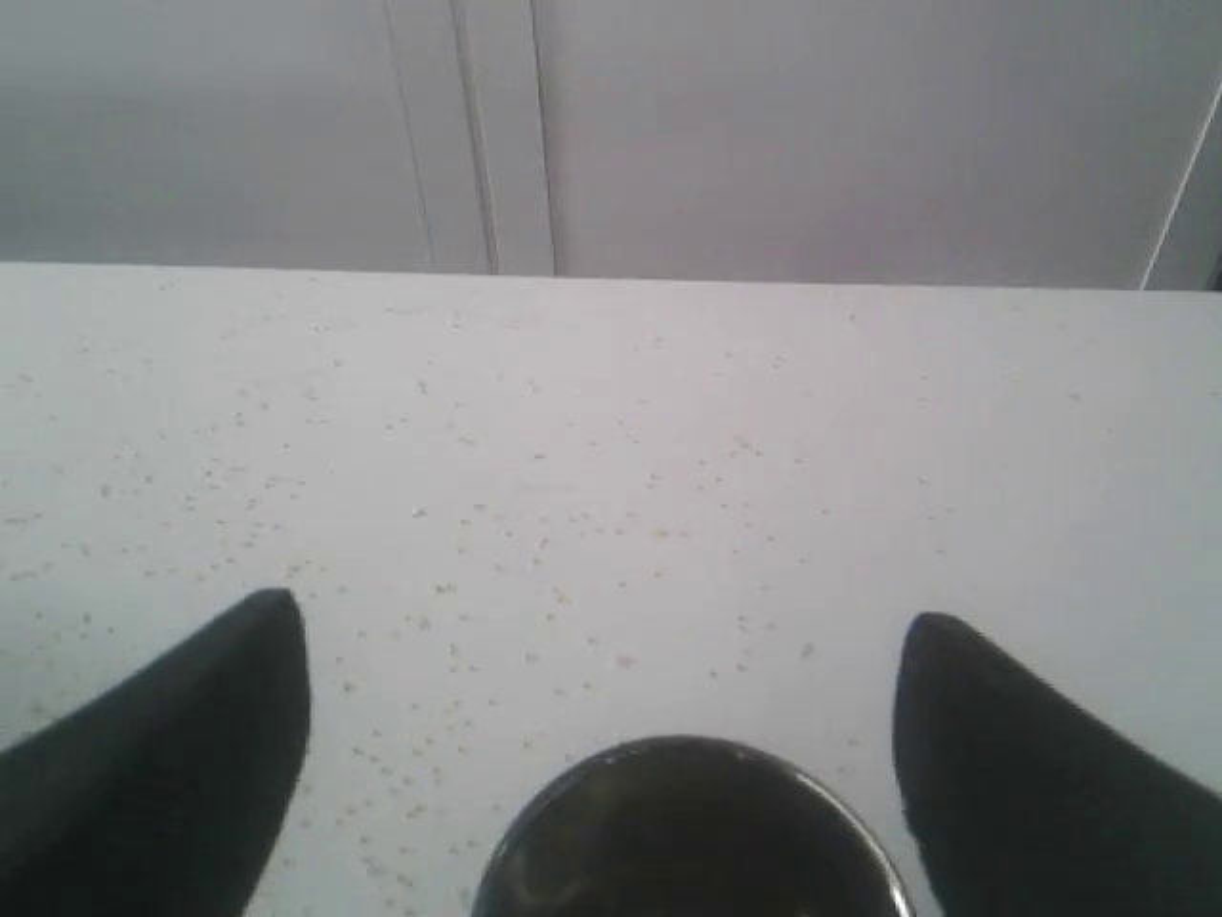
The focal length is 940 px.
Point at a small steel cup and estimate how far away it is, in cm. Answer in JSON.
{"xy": [688, 831], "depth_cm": 17.5}
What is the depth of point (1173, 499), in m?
0.306
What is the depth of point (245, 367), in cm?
37.9
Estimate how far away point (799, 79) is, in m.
0.772
